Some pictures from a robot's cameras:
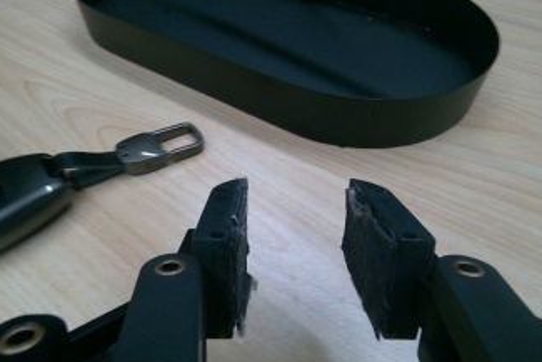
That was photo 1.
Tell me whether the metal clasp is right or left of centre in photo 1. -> left
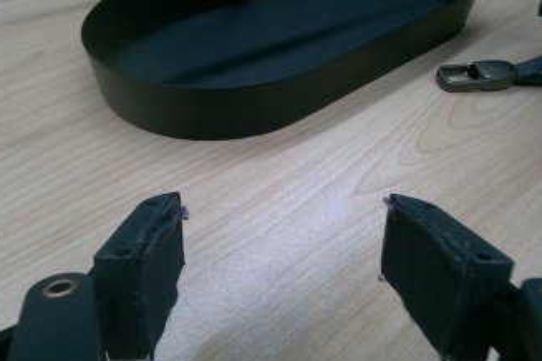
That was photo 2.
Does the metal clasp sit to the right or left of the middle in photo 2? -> right
